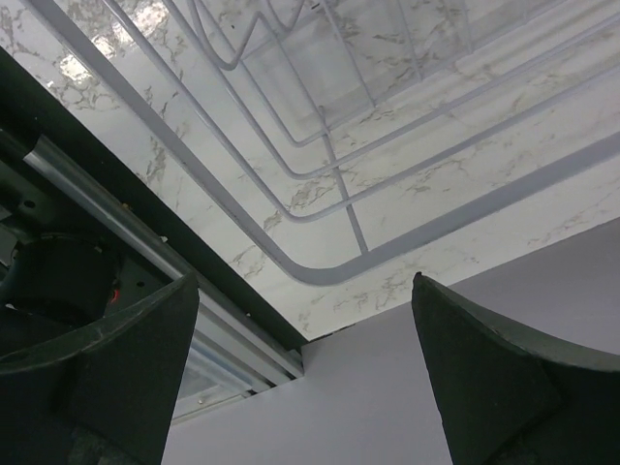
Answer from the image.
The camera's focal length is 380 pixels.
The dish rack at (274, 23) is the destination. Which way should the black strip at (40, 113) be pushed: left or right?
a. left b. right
b
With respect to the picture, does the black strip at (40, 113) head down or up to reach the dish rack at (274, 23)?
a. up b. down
a
